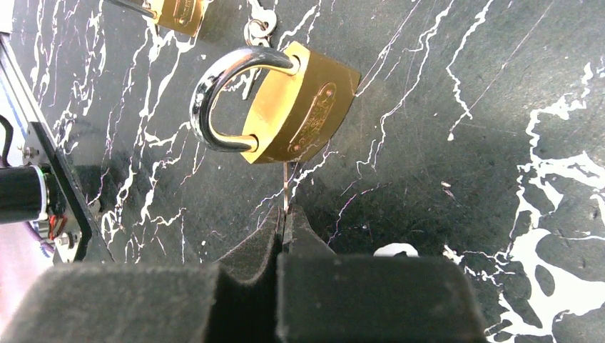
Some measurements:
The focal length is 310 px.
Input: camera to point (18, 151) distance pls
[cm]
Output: 42.7 cm, roughly.
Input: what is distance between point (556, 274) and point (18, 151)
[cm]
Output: Roughly 58.4 cm.
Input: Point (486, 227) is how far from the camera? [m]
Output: I'd estimate 0.110 m.
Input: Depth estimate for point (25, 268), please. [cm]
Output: Point (25, 268) sits about 45.9 cm away.
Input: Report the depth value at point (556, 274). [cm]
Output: The depth is 9.9 cm.
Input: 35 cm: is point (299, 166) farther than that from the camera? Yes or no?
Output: no
